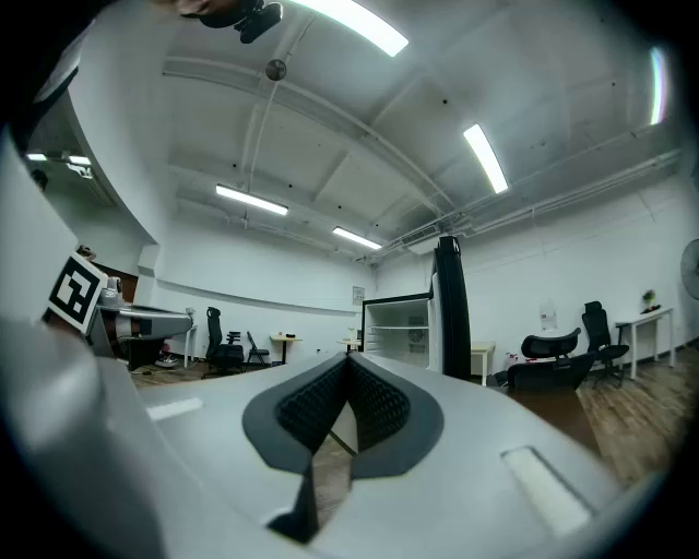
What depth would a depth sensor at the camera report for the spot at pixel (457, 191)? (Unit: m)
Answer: approx. 2.70 metres
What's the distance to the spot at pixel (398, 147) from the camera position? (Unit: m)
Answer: approx. 2.09 metres
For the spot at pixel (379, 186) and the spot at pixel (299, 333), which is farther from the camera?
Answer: the spot at pixel (299, 333)
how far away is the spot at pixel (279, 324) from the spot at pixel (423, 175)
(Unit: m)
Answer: approx. 4.03 metres
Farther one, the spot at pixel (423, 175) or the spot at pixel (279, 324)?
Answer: the spot at pixel (279, 324)
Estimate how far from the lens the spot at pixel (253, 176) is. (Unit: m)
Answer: approx. 2.44 metres
